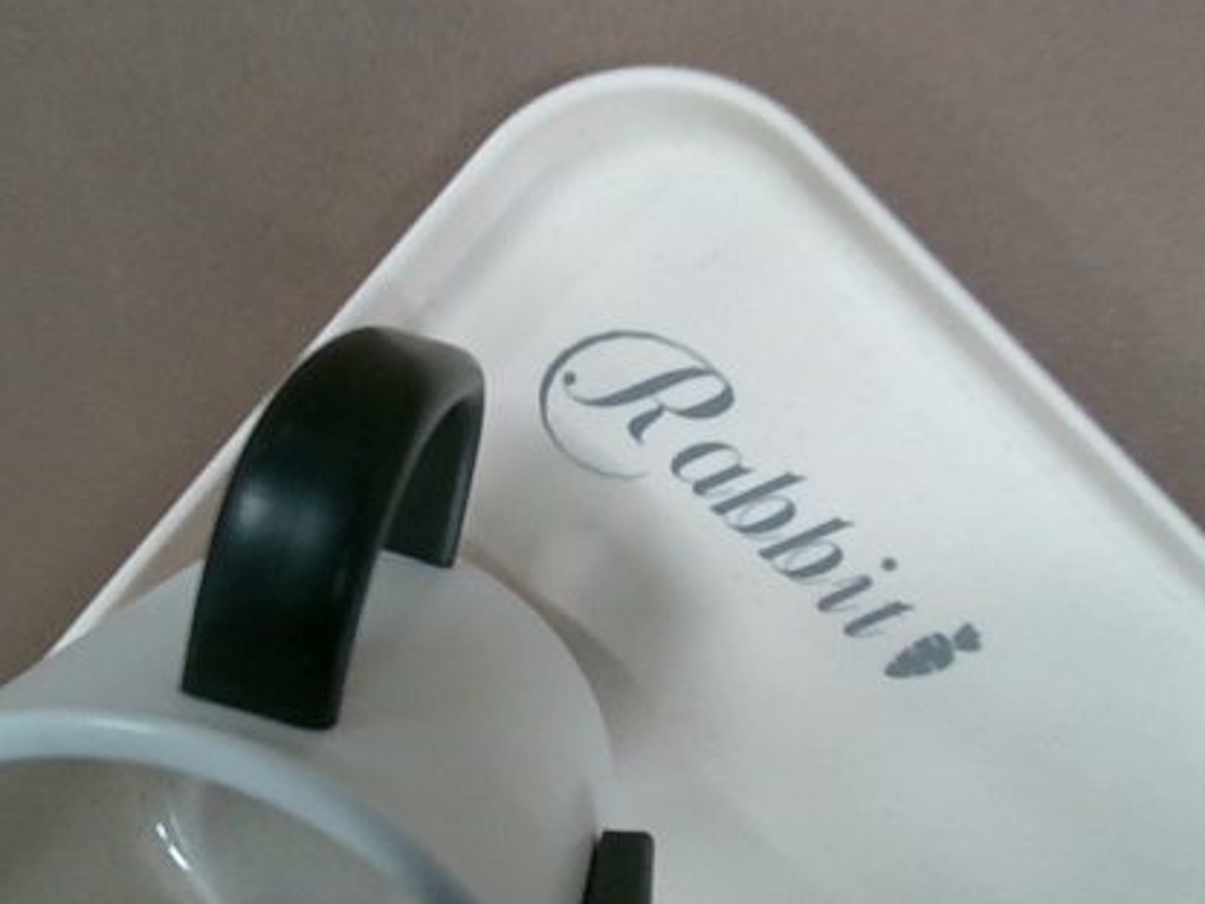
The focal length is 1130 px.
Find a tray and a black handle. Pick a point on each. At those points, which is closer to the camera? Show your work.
Tray: at (971, 746), depth: about 19.9 cm
Black handle: at (351, 467), depth: about 10.6 cm
Comparison: 10.6 < 19.9
Closer to the camera: black handle
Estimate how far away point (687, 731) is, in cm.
19.9
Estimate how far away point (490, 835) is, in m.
0.114
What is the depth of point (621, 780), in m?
0.201
